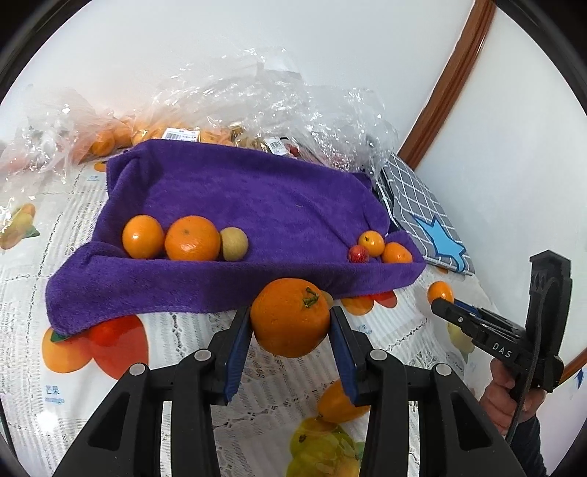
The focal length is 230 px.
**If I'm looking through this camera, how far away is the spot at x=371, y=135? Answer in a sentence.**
The distance from the camera to the spot at x=371, y=135 is 14.0 inches.

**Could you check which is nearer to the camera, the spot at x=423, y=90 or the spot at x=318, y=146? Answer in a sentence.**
Of the spot at x=423, y=90 and the spot at x=318, y=146, nearest the camera position is the spot at x=318, y=146.

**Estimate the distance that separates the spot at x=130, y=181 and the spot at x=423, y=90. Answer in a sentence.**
Going straight from the spot at x=130, y=181 to the spot at x=423, y=90 covers 29.7 inches.

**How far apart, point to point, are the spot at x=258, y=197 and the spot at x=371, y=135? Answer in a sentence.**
The Euclidean distance from the spot at x=258, y=197 to the spot at x=371, y=135 measures 10.2 inches.

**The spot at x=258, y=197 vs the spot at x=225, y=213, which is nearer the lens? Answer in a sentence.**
The spot at x=258, y=197 and the spot at x=225, y=213 differ in depth, and the closer of them is the spot at x=225, y=213.

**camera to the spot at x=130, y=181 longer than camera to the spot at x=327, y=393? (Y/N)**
Y

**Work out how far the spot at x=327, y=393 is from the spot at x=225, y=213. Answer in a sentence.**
A straight line from the spot at x=327, y=393 to the spot at x=225, y=213 would be 7.3 inches long.

